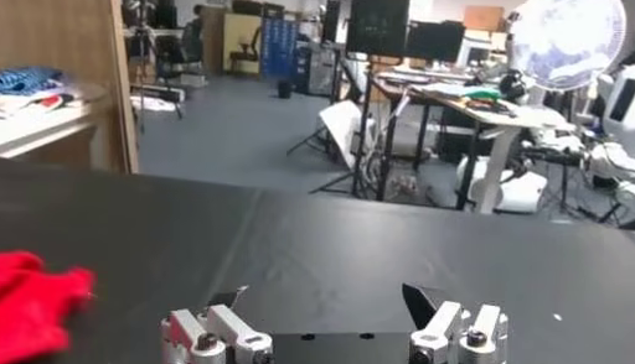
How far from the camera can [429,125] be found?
3.968 metres

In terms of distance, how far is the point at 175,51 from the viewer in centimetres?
561.3

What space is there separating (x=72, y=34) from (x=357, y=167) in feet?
5.077

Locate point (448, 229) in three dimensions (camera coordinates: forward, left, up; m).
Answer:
(0.578, -0.184, -0.068)

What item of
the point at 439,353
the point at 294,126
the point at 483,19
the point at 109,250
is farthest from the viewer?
the point at 483,19

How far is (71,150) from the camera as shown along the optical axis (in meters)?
1.201

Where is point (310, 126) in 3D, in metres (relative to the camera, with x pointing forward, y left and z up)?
(4.394, 0.076, 0.586)

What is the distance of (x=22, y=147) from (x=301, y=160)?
8.310 feet

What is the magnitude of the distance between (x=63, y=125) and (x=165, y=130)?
2.826 metres

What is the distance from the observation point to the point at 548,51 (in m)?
1.382

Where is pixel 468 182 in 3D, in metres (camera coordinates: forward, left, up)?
(2.352, -0.861, -0.005)

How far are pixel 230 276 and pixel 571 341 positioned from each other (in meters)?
0.341

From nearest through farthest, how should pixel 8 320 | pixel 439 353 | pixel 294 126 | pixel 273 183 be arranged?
pixel 439 353
pixel 8 320
pixel 273 183
pixel 294 126

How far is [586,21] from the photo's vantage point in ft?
4.394

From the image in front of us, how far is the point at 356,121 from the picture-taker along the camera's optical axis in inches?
137.48

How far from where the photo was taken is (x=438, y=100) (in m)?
1.841

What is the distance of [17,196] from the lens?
544 millimetres

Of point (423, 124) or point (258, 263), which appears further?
point (423, 124)

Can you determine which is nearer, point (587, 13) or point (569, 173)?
point (587, 13)

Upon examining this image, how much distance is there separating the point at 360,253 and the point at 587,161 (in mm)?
1240

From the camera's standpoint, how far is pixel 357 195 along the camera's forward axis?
2.605m

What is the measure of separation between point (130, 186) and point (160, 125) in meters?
3.485

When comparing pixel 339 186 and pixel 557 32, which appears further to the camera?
pixel 339 186
